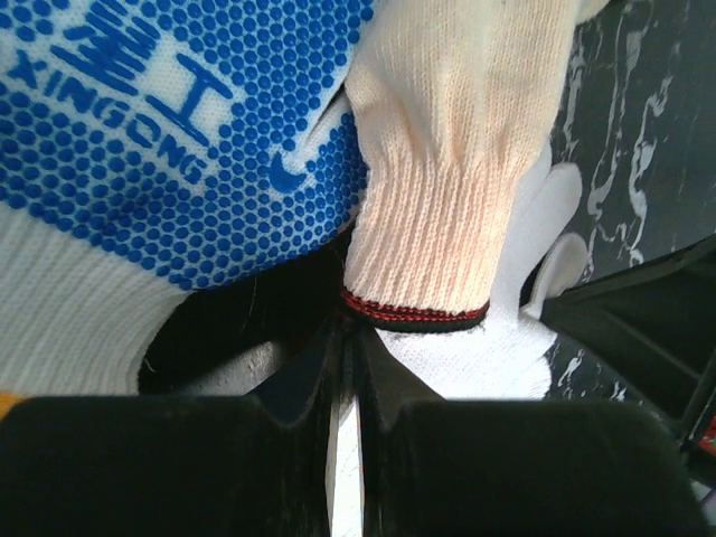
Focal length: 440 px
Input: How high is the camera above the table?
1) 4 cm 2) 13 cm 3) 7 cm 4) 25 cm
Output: 2)
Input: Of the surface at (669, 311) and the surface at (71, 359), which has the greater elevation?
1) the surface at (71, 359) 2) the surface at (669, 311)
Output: 2)
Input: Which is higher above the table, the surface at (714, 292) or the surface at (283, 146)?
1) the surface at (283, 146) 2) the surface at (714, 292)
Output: 2)
